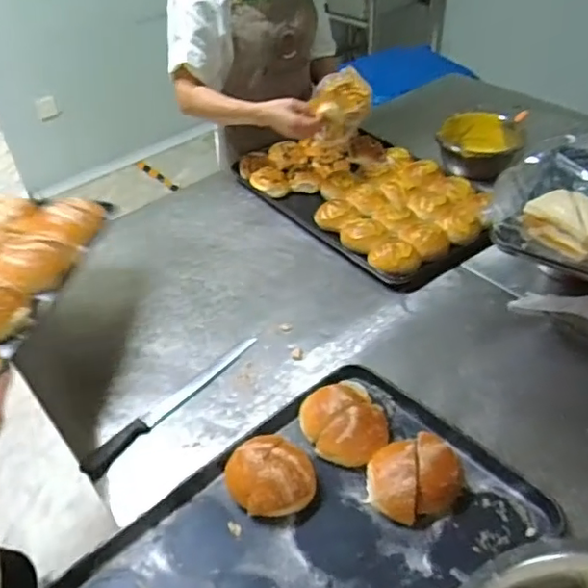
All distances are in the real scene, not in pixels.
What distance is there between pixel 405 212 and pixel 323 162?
290 mm

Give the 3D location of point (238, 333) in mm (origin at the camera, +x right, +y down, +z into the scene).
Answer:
(-106, 75, 1087)

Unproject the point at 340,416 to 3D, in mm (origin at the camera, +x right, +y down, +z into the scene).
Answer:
(69, 183, 862)

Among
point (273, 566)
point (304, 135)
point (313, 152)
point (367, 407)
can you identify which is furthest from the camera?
point (313, 152)

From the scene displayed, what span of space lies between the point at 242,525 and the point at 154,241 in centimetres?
70.3

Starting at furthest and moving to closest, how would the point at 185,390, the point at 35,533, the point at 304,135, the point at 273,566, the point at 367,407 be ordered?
the point at 35,533
the point at 304,135
the point at 185,390
the point at 367,407
the point at 273,566

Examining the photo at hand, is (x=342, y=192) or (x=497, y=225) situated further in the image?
(x=342, y=192)

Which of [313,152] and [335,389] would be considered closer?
[335,389]

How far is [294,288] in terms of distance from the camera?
1184 mm

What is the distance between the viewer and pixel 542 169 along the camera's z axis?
1126 mm

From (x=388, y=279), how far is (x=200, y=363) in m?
0.40

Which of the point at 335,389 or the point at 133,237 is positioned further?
the point at 133,237

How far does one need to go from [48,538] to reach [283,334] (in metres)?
1.15

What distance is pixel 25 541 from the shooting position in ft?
5.46

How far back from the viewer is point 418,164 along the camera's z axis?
1429mm

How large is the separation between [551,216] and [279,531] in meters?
0.65

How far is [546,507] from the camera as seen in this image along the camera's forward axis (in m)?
0.80

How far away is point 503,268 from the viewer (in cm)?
116.9

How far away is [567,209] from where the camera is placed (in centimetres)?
95.8

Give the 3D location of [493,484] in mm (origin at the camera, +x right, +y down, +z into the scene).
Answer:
(289, 277, 843)

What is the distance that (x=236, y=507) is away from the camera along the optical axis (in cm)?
82.4

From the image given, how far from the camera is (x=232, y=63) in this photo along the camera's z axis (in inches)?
55.63

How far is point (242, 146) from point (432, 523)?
3.662 feet
